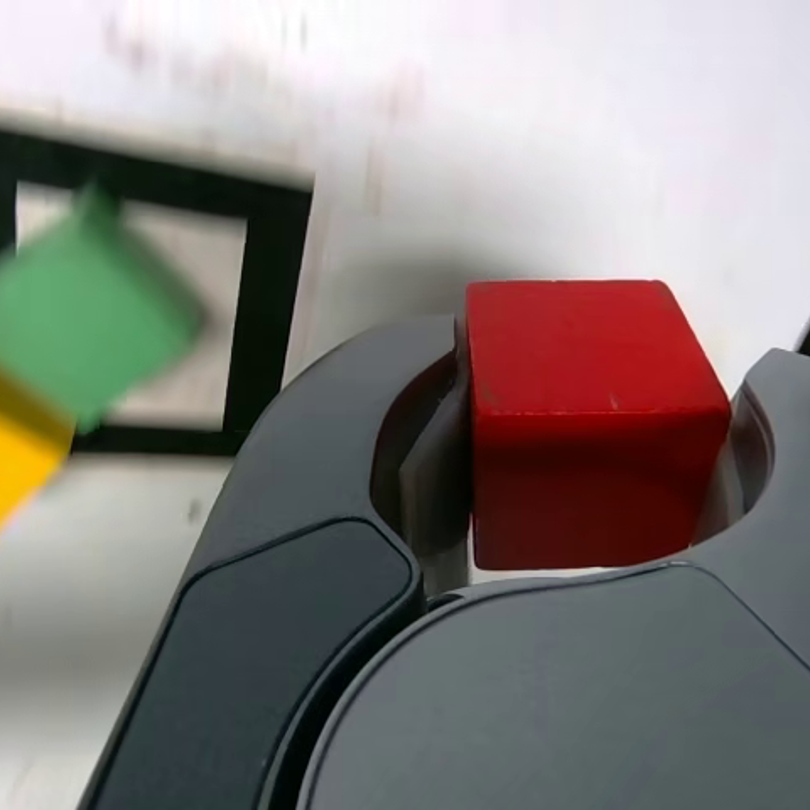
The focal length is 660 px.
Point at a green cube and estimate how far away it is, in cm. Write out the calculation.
Location: (81, 313)
Endpoints: (11, 375), (152, 252)
Span in pixels = √((152 - 11)² + (375 - 252)²) = 187 px
Actual span ≈ 5.2 cm
Distance from the camera = focal length · actual span / span in pixels = 660 · 5.2 / 187 = 18.4 cm
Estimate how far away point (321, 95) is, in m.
0.196
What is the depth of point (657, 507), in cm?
10.5
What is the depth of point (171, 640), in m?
0.066
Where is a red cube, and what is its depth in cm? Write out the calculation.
Location: (598, 395)
Endpoints: (474, 427), (728, 418)
Span in pixels = √((728 - 474)² + (427 - 418)²) = 254 px
Actual span ≈ 3.7 cm
Distance from the camera = focal length · actual span / span in pixels = 660 · 3.7 / 254 = 9.6 cm
